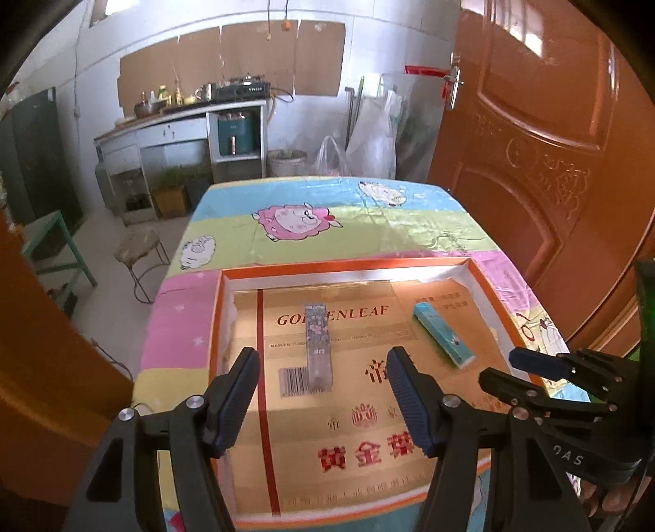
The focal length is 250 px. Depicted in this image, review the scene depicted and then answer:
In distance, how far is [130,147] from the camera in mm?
1055

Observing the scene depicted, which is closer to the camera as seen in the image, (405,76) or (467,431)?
(467,431)

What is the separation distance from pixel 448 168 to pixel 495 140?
269 mm

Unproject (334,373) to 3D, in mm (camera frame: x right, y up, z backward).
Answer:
(8, -74, -203)

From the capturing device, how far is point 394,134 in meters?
1.134

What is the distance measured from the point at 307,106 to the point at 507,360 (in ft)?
6.388

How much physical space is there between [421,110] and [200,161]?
151.4cm

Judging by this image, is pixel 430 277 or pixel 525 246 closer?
pixel 430 277

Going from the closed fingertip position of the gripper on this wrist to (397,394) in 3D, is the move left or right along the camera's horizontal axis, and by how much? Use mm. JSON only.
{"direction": "right", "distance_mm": 32}

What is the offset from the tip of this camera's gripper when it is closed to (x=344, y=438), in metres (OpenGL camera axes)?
(0.015, -0.082, -0.037)

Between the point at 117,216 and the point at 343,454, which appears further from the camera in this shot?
the point at 117,216

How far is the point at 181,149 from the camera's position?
1395mm

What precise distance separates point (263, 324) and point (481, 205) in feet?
2.567

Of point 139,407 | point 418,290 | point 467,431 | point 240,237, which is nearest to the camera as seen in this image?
point 467,431

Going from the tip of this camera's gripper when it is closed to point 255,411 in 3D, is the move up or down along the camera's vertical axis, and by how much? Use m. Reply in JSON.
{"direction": "down", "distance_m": 0.062}

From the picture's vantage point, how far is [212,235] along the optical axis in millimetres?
338

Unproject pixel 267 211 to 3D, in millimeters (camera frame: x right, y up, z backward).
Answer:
(-93, 121, -390)

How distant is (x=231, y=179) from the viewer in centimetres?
148.3

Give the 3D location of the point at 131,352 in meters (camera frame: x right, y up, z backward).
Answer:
(-0.845, -0.287, -0.828)

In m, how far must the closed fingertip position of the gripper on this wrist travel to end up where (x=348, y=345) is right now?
0.099

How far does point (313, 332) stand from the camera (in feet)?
0.690

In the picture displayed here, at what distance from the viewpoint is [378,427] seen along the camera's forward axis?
0.174m

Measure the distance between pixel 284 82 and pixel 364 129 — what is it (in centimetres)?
80.0

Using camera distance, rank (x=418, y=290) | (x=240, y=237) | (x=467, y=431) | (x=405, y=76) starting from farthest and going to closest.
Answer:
(x=405, y=76), (x=240, y=237), (x=418, y=290), (x=467, y=431)

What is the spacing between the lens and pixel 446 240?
0.372 meters

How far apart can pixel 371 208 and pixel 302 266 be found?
0.720 ft

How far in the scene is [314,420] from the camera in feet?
0.572
